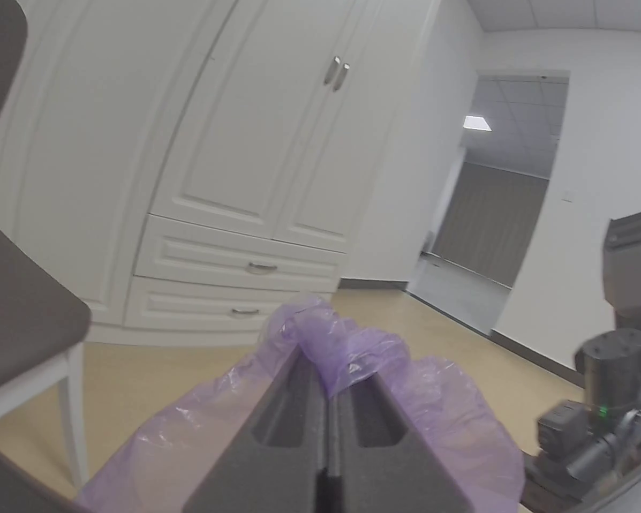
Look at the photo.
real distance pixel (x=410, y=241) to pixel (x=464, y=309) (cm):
112
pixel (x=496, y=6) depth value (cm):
164
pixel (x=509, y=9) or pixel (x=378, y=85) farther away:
pixel (x=509, y=9)
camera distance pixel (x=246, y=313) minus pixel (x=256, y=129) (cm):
27
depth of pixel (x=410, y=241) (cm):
251
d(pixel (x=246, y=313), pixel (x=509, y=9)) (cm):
324
